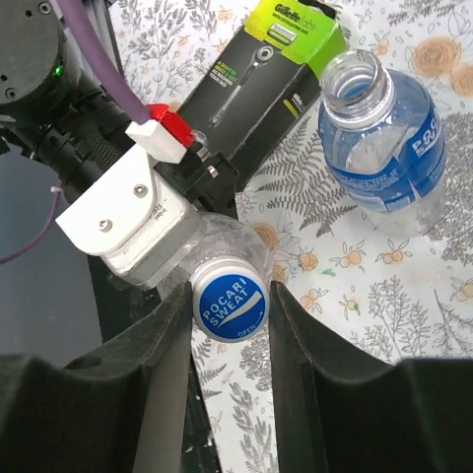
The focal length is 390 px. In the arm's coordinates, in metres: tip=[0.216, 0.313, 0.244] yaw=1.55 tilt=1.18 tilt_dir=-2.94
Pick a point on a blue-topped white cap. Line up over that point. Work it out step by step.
Blue-topped white cap: at (232, 304)
Where the gripper would land: (232, 290)
Offset right in the image ≈ 0.004 m
Offset up in the image ≈ -0.006 m
Image right, in the arm's axes = (cos(yaw), sin(yaw)) = (cos(1.55), sin(1.55)) = (0.021, 1.000)
Image up, in the arm's axes = (-sin(yaw), cos(yaw)) = (-1.000, 0.021)
Move = offset right * image right + offset up * image up = 0.004 * (0.021, 1.000) + (-0.006) * (-1.000, 0.021) = (0.006, 0.004) m
New position = tip + move = (0.216, 0.313) + (0.006, 0.004) = (0.222, 0.317) m
Length of the move = sqrt(0.006^2 + 0.004^2) = 0.007 m
Lined up to begin with (within 0.02 m)? 0.007 < 0.02, so yes
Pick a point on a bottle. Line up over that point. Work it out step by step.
Bottle: at (380, 133)
Where the gripper would land: (232, 290)
Offset right in the image ≈ 0.054 m
Offset up in the image ≈ 0.076 m
Image right, in the arm's axes = (cos(yaw), sin(yaw)) = (cos(1.55), sin(1.55)) = (0.021, 1.000)
Image up, in the arm's axes = (-sin(yaw), cos(yaw)) = (-1.000, 0.021)
Move = offset right * image right + offset up * image up = 0.054 * (0.021, 1.000) + 0.076 * (-1.000, 0.021) = (-0.075, 0.056) m
New position = tip + move = (0.216, 0.313) + (-0.075, 0.056) = (0.141, 0.369) m
Length of the move = sqrt((-0.075)^2 + 0.056^2) = 0.094 m
Lined up to begin with (within 0.02 m)? 0.094 >= 0.02, so no
